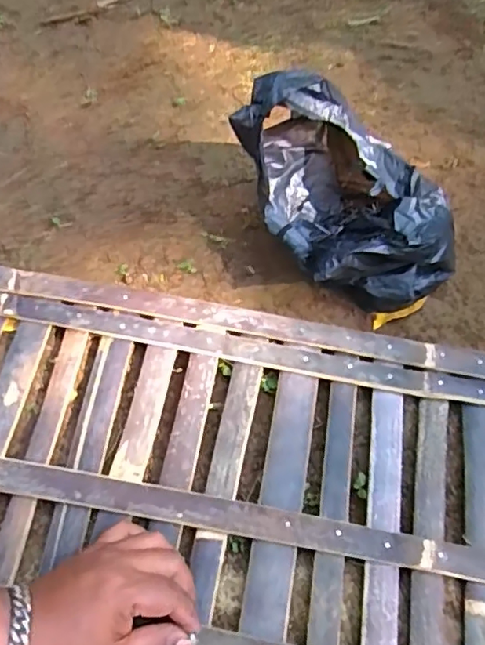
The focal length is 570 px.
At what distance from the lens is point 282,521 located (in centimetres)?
44.9

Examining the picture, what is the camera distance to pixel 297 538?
444 mm

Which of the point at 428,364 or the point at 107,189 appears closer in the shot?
the point at 428,364

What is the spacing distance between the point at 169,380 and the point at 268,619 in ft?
0.728

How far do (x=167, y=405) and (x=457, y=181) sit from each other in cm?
42.2

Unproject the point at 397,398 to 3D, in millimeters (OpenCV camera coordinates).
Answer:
(142, 70, 516)

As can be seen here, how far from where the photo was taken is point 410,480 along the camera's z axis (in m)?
0.495

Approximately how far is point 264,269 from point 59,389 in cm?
23.4

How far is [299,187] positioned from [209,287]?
0.134 m

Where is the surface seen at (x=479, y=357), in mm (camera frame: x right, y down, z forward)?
(225, 34, 535)

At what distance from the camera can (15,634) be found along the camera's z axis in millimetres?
347

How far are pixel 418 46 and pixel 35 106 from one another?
1.601 ft

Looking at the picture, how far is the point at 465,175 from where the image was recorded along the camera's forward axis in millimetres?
668

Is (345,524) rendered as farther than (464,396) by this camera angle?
No

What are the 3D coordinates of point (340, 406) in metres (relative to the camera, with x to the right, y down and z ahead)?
(0.090, 0.078, 0.517)

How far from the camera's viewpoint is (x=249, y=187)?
63.7 centimetres

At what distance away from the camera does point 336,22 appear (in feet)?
2.517

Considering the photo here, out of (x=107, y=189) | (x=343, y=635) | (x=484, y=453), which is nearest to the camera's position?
(x=343, y=635)

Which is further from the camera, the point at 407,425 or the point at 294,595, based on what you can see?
the point at 407,425

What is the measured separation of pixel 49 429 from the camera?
1.599 feet

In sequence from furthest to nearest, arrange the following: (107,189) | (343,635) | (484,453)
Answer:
(107,189) → (484,453) → (343,635)

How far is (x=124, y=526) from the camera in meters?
0.434

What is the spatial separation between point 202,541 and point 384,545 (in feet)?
0.485
